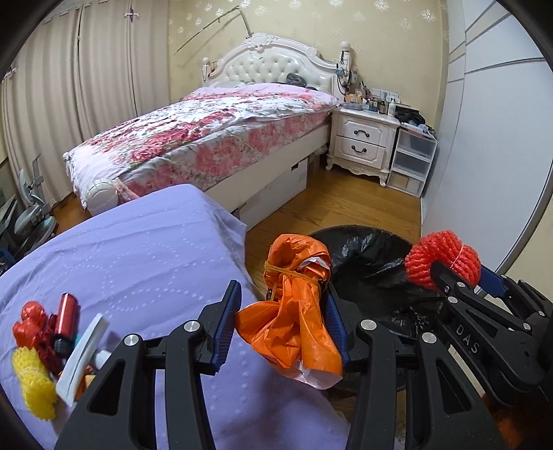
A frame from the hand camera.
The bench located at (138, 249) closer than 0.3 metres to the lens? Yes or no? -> Yes
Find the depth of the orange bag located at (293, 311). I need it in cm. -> 8.9 centimetres
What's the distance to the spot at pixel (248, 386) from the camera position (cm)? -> 11.5 centimetres
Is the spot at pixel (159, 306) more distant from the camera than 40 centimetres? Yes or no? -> No
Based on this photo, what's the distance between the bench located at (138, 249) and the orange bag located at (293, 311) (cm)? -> 21.4 centimetres
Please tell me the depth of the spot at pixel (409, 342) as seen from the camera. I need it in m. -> 0.066 metres
